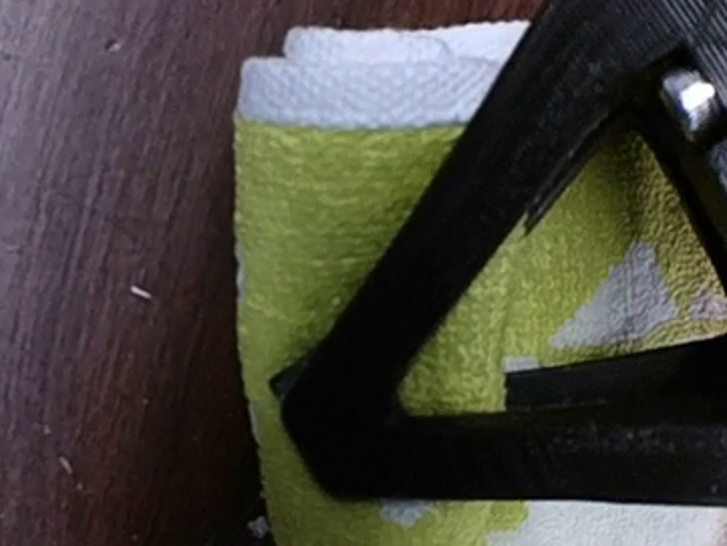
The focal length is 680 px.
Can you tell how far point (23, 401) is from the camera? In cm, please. 9.1 cm.
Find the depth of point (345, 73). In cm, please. 7.4 cm.
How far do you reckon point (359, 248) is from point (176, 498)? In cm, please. 5.2 cm.
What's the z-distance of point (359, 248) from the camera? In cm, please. 8.1 cm.
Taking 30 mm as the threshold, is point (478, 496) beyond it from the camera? Yes.
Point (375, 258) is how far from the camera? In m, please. 0.082 m.
